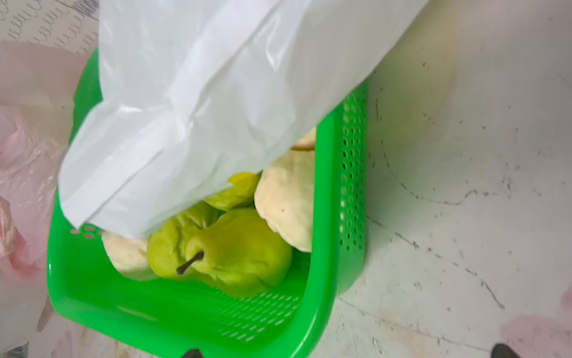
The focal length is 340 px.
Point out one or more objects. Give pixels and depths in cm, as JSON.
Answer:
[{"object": "plain white bag", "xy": [256, 9], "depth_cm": 11.2}, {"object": "stemmed green pear", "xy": [240, 254], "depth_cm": 25.1}]

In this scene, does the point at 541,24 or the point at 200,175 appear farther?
the point at 541,24

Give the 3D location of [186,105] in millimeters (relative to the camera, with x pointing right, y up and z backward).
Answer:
(-34, 24, -127)

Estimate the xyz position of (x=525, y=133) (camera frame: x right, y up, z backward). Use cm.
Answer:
(14.6, 2.6, -18.4)

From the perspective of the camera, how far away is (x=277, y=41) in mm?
114

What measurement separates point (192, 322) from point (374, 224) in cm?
14.5

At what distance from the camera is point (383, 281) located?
9.22 inches

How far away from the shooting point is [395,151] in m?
0.24

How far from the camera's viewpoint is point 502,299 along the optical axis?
18.2cm

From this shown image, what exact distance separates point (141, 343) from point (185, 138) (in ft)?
0.61

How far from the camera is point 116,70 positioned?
14.5cm

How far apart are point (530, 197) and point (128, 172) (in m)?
0.21

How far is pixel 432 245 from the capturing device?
213 mm

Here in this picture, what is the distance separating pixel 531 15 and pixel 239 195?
0.25 meters

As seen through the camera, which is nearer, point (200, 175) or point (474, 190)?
point (200, 175)

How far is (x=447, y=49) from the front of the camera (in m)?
0.22

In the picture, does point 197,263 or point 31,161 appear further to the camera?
point 31,161

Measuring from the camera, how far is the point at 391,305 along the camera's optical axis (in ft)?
0.75
